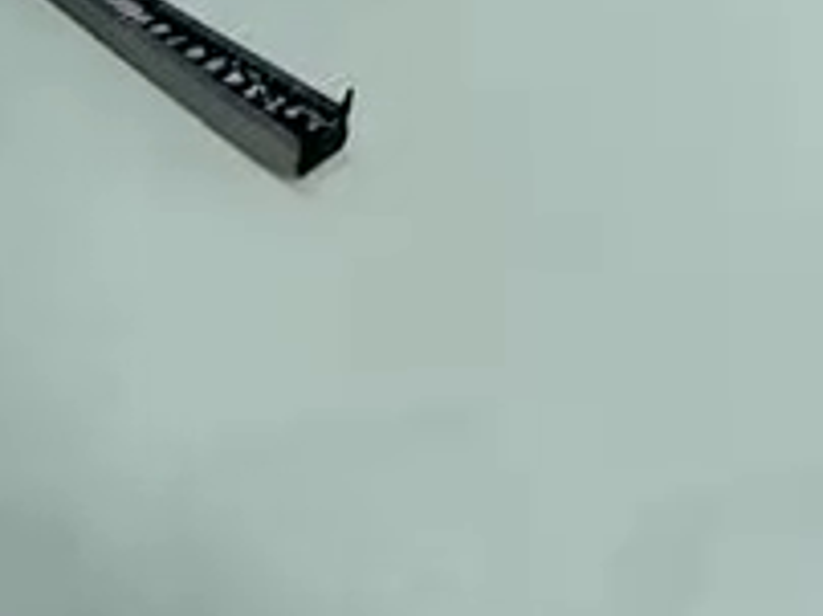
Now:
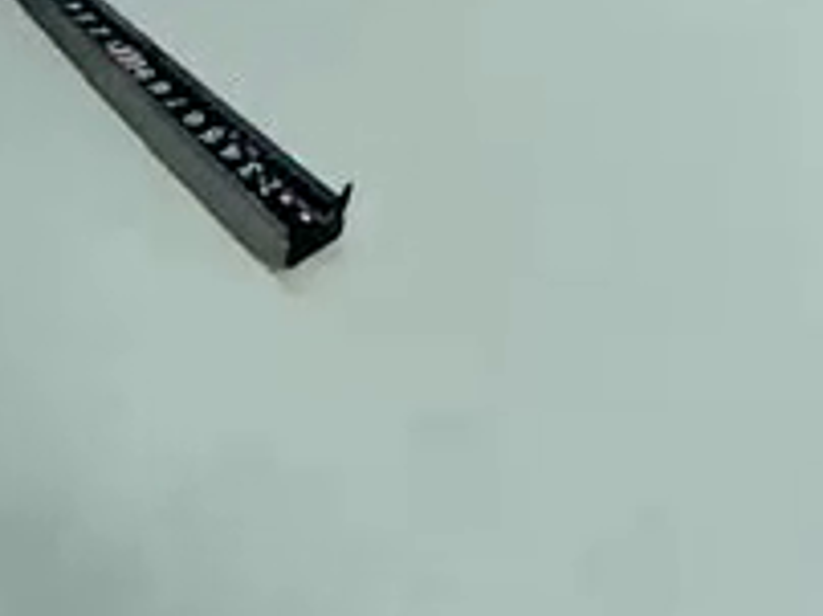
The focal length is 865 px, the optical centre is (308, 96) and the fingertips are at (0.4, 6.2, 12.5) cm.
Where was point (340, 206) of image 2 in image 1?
[342, 113]
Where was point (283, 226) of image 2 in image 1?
[291, 137]
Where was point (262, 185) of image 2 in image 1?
[267, 103]
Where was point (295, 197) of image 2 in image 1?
[301, 110]
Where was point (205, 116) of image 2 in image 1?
[206, 49]
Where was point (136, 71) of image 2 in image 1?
[134, 17]
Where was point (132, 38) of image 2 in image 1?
out of view
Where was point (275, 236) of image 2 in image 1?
[284, 147]
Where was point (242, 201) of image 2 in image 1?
[249, 120]
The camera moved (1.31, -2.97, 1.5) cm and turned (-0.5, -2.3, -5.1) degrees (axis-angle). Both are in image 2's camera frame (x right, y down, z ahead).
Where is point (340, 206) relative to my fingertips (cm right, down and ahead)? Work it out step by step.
In image 1: (342, 113)
Lens distortion: small
Without the rotation = (342, 113) rotated by (0.5, 2.3, 5.1) degrees = (375, 110)
Disparity in y = 110 − 206 = -96 px
Pixels from centre = 110 − 96 = 14 px
Depth = (focal length × move down − pixels from centre × move ahead) ÷ disparity = (865 × (-2.97) − 14 × 1.5) ÷ (-96) = (-2569.05 − 21) ÷ (-96) = -2590.05 ÷ (-96) = 27.0 cm
Right of the camera = (x − centre x) × depth ÷ focal length = (340 − 308) × 27.0 ÷ 865 = 1.0 cm
Down from the camera = (y − centre y) × depth ÷ focal length = (206 − 96) × 27.0 ÷ 865 = 3.4 cm
Offset = (right, down, depth) − fingertips = (1.0, 3.4, 27.0) − (0.4, 6.2, 12.5) = (0.6, -2.8, 14.5) cm
Between the fingers? no
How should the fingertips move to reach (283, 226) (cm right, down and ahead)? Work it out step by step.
In image 1: (291, 137)
Lens distortion: small
Without the rotation = (291, 137) rotated by (0.5, 2.3, 5.1) degrees = (322, 129)
Disparity in y = 129 − 226 = -97 px
Pixels from centre = 129 − 96 = 33 px
Depth = (focal length × move down − pixels from centre × move ahead) ÷ disparity = (865 × (-2.97) − 33 × 1.5) ÷ (-97) = (-2569.05 − 49.5) ÷ (-97) = -2618.55 ÷ (-97) = 27.0 cm
Right of the camera = (x − centre x) × depth ÷ focal length = (283 − 308) × 27.0 ÷ 865 = -0.8 cm
Down from the camera = (y − centre y) × depth ÷ focal length = (226 − 96) × 27.0 ÷ 865 = 4.1 cm
Offset = (right, down, depth) − fingertips = (-0.8, 4.1, 27.0) − (0.4, 6.2, 12.5) = (-1.2, -2.1, 14.5) cm
Between the fingers? no
